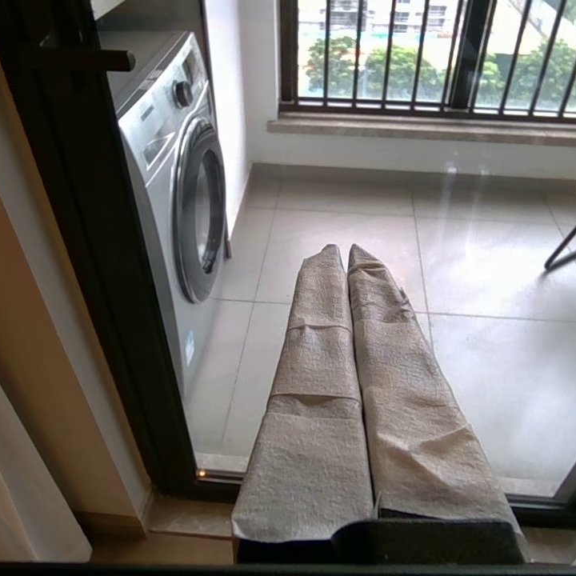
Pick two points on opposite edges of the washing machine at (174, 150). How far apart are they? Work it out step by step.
True span ≈ 78.7 cm
Edge pixels: (149, 32), (211, 325)
Span in pixels = √((211 - 149)² + (325 - 32)²) = 299 px
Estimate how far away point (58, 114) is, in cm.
61.5
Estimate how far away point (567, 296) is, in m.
1.747
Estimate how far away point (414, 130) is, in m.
2.051
